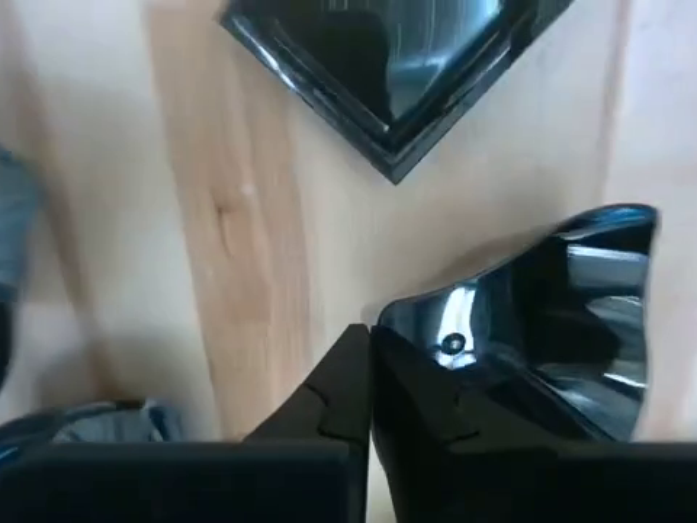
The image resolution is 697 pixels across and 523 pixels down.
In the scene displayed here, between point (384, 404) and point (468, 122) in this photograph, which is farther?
point (468, 122)

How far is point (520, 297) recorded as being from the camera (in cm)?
13.6

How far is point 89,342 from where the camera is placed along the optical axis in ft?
0.537

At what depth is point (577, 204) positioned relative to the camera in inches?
5.97

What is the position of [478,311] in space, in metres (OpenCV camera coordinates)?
(0.036, 0.014, 0.133)

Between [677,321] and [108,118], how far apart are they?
0.199 metres

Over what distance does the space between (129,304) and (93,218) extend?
1.23 inches

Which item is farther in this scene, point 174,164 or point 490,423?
point 174,164

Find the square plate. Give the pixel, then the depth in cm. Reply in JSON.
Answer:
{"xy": [391, 58], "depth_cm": 12.8}

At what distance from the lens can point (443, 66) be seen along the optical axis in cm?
12.8

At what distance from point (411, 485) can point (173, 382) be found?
12.3 cm

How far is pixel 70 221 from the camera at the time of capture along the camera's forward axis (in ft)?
0.483

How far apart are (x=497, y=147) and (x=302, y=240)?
0.216 ft

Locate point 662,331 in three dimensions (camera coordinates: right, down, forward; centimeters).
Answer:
(11.0, 2.5, 17.0)

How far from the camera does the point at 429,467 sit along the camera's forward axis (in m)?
0.066

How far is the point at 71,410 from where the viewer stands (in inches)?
6.32

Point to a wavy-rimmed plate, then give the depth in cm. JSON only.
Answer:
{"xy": [543, 327], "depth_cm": 13.8}

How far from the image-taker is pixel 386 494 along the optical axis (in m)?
0.195

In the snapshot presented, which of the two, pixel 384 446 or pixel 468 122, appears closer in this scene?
pixel 384 446
